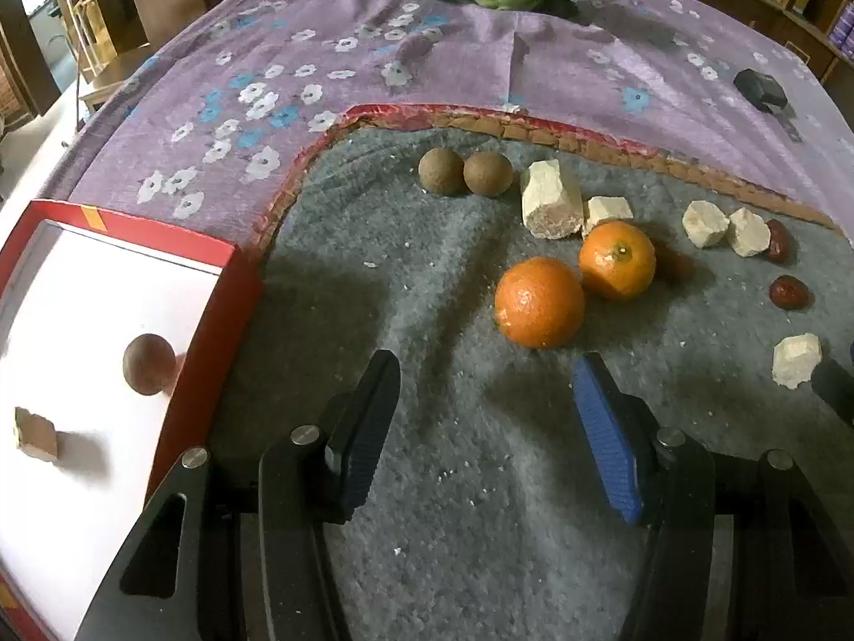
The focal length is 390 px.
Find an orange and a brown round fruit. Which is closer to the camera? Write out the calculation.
Orange: at (538, 302), depth ≈ 13.5 cm
Brown round fruit: at (488, 172), depth ≈ 17.2 cm
Compare the depths: 13.5 < 17.2
Closer to the camera: orange
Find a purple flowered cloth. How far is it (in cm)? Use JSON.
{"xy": [198, 140], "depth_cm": 20.6}
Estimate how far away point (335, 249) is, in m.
0.17
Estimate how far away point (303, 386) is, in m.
0.14
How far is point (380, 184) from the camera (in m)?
0.19
